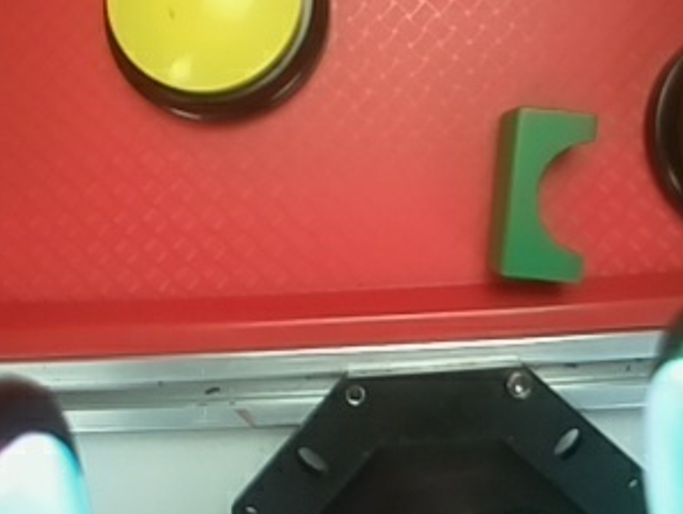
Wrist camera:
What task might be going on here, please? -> Possibly picking up a block or pressing a button
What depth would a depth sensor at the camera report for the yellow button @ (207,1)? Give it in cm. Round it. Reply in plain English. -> It's roughly 25 centimeters from the lens.
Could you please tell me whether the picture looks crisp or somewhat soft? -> Somewhat soft and slightly blurry
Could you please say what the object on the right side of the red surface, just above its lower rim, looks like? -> A green block with a curved cutout
